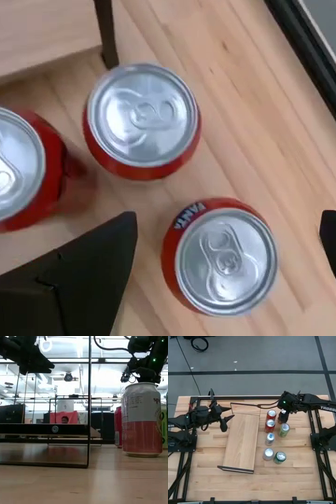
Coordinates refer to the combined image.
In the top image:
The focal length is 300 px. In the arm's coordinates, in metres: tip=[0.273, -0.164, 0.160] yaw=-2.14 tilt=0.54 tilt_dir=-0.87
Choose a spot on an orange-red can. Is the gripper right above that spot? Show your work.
Orange-red can: at (220, 261)
Spot straight below the gripper: (210, 220)
Offset right in the picture: about 0.005 m
Offset up in the picture: about -0.021 m
Picture right, in the arm's axes = (cos(yaw), sin(yaw)) = (cos(-2.14), sin(-2.14)) = (-0.539, -0.842)
Picture up, in the arm's axes = (-sin(yaw), cos(yaw)) = (0.842, -0.539)
Move = offset right * picture right + offset up * picture up = 0.005 * (-0.539, -0.842) + (-0.021) * (0.842, -0.539) = (-0.020, 0.007) m
Target = tip + move = (0.273, -0.164) + (-0.020, 0.007) = (0.253, -0.157) m
Length of the move = sqrt((-0.020)^2 + 0.007^2) = 0.021 m
Lined up (within 0.02 m)? 0.021 >= 0.02, so no
